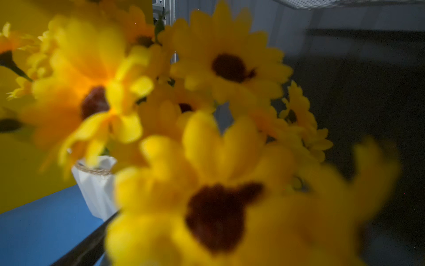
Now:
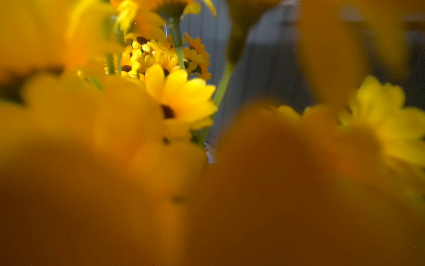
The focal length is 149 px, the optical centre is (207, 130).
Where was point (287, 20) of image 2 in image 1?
[315, 28]
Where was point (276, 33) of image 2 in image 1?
[297, 43]
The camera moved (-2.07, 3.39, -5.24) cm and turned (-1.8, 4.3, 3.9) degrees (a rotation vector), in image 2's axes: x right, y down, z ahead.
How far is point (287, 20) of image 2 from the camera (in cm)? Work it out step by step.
In image 1: (315, 28)
Lens distortion: small, but non-square pixels can throw off triangulation
Depth ≈ 27.5 cm
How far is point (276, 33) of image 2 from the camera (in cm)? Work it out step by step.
In image 1: (297, 43)
Lens distortion: small, but non-square pixels can throw off triangulation
Depth ≈ 29.4 cm
